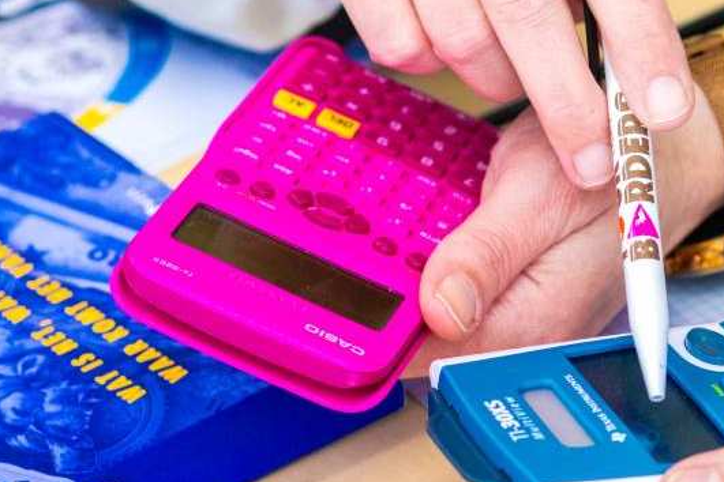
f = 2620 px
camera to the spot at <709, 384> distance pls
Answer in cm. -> Somewhere near 72.0 cm.
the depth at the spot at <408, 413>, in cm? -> 78.0 cm or so.
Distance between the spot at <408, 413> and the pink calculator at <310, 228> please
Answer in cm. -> About 6.5 cm.
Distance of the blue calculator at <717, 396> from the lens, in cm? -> Roughly 71.5 cm.
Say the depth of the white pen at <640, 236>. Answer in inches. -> I'd say 28.7 in.
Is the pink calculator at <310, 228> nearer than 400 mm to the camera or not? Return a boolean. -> false
